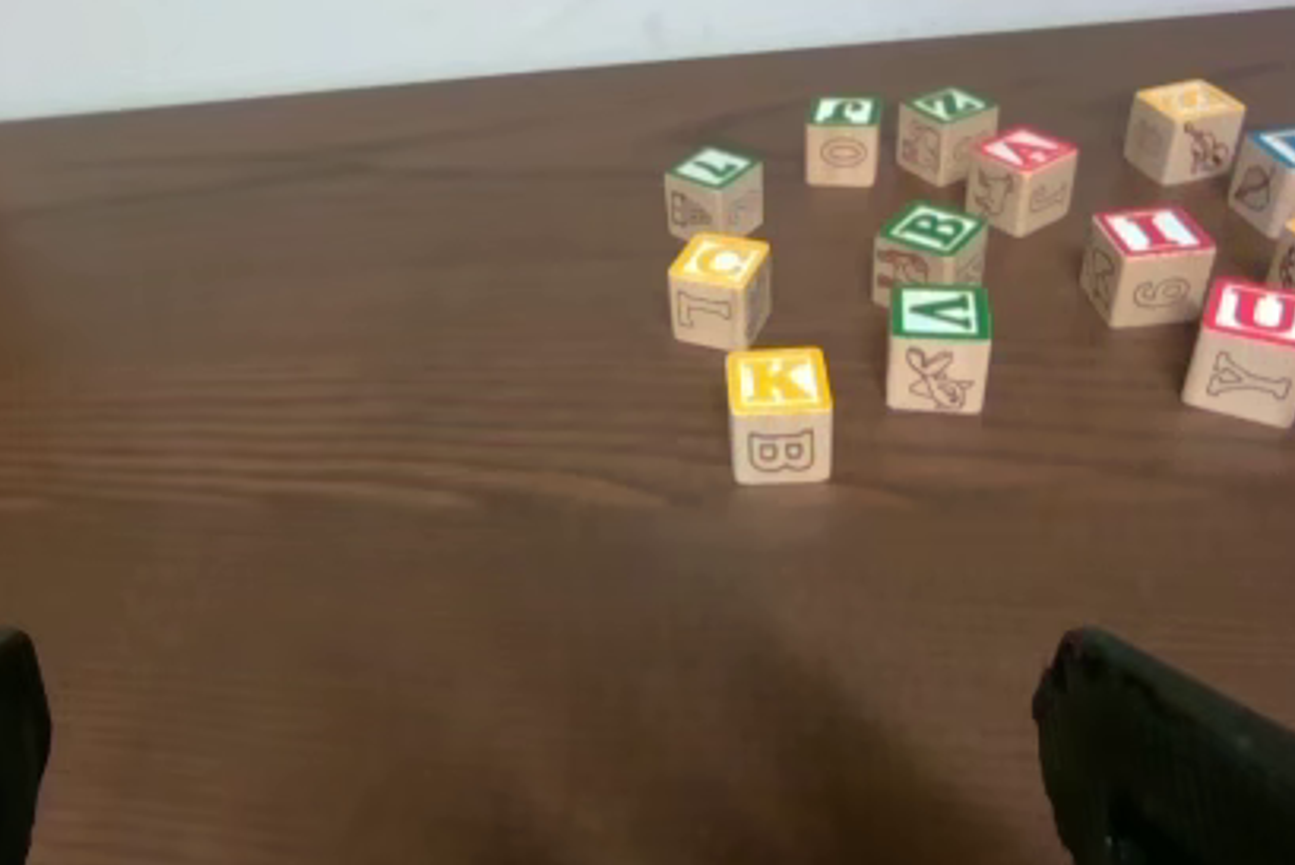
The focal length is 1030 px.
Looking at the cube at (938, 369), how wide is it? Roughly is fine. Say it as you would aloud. Three centimetres.
